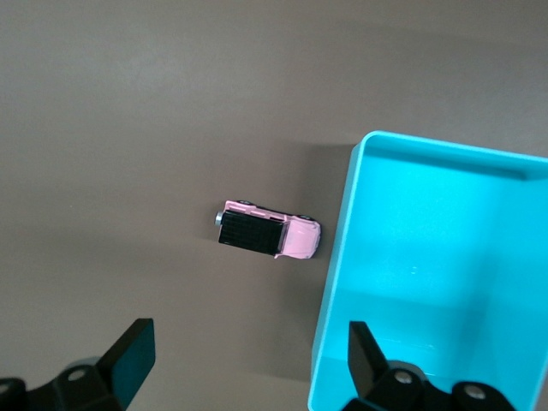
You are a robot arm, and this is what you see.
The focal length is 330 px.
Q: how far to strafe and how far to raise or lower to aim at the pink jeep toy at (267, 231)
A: 0.3 cm to the right; 0.4 cm up.
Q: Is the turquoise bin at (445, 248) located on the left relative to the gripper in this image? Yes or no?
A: No.
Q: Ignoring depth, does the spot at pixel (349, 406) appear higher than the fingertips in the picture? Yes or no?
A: No.
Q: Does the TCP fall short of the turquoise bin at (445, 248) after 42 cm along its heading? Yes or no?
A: No.
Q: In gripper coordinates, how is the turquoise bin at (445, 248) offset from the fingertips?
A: 23.2 cm to the right; 2.5 cm down; 25.8 cm forward.
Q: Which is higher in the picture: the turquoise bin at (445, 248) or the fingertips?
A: The turquoise bin at (445, 248).
